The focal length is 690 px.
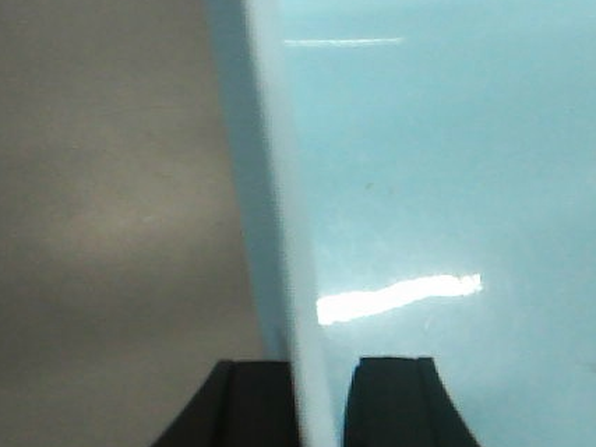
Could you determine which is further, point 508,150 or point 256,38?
point 508,150

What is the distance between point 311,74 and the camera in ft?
0.63

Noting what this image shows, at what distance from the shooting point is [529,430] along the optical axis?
181 millimetres

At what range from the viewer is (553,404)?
0.591 ft

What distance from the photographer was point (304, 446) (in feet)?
0.29

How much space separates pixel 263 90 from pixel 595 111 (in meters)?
0.12

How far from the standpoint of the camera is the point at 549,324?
7.39 inches

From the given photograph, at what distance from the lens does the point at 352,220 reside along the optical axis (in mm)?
185

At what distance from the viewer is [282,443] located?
86 millimetres

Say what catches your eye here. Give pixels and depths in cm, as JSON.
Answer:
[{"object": "bin floor", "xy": [525, 155], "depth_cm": 19.8}]

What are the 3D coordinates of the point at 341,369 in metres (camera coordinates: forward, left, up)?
(0.178, -0.011, -0.037)

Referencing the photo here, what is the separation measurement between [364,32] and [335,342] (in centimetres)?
8.7

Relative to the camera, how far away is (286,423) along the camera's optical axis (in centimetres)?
9.0

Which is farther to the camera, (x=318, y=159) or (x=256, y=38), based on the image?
(x=318, y=159)

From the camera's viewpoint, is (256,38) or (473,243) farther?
(473,243)

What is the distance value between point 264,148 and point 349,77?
51 mm

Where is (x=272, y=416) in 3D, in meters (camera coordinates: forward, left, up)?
(0.091, 0.003, -0.025)

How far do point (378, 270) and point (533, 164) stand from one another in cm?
5.7
